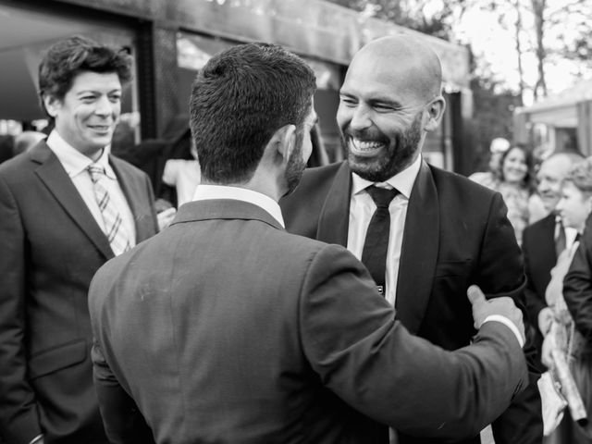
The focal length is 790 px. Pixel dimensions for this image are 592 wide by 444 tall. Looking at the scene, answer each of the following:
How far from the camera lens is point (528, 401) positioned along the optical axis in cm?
228

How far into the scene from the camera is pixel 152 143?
5.10 meters

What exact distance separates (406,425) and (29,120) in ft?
28.2

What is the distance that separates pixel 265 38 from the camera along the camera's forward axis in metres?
6.59

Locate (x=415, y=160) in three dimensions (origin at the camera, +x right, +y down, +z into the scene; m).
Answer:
(0.35, -0.18, 2.28)

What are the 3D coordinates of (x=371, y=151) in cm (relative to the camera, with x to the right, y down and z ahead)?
(21, -20, 219)

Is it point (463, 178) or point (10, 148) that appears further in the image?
point (10, 148)

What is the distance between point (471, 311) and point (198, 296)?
0.93 m

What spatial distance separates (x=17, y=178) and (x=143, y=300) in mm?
1438

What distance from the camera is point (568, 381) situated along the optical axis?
4.34 m

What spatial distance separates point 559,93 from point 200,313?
11594 millimetres

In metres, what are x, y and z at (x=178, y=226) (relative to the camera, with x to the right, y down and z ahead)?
(-0.25, 0.01, 1.67)

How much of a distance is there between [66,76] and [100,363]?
1.64 metres

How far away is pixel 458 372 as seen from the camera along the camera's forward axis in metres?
1.50

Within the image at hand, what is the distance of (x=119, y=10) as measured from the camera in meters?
5.57

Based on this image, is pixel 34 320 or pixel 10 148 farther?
pixel 10 148

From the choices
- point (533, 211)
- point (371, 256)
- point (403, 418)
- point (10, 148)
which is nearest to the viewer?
point (403, 418)

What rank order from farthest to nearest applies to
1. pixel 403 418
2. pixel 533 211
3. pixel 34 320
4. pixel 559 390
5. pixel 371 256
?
pixel 533 211
pixel 559 390
pixel 34 320
pixel 371 256
pixel 403 418

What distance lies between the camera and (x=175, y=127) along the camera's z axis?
5566 mm

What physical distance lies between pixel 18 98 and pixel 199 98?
7433mm

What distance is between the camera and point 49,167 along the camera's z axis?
292 cm

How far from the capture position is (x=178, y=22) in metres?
5.98

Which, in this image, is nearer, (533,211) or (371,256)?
(371,256)
